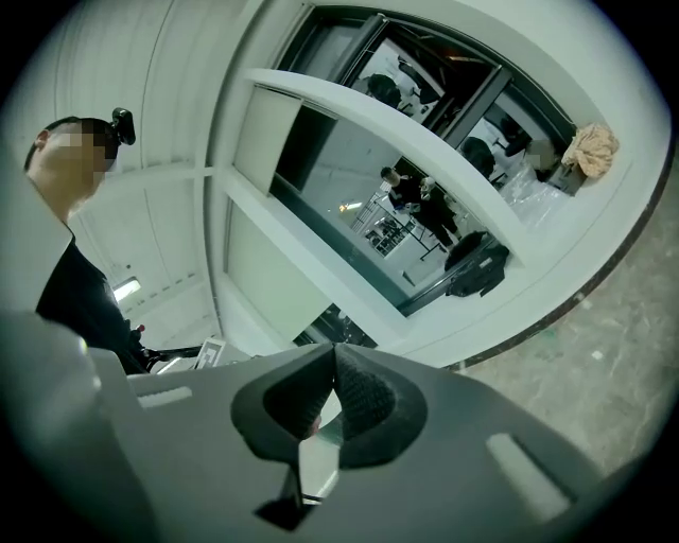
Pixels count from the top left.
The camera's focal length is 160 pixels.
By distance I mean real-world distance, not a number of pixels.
The distance separating the spot at (x=455, y=295) and the spot at (x=316, y=272) is roughly 84.8 centimeters.
The distance separating the spot at (x=238, y=269) and the spot at (x=262, y=336) is roughly 106.1 centimeters.
The distance separating the spot at (x=469, y=285) and the spot at (x=289, y=230) is roughly 110.7 centimeters.
Between the spot at (x=379, y=346) and the spot at (x=262, y=336), the greater distance from the camera belongs to the spot at (x=262, y=336).
Seen from the camera, the spot at (x=316, y=272) lies further off than the spot at (x=469, y=285) by about 38.9 centimeters.
From the camera's viewpoint, the closer of the spot at (x=455, y=295) and the spot at (x=238, y=269) is the spot at (x=455, y=295).
The distance from the camera to the spot at (x=289, y=230) is 104.4 centimeters.
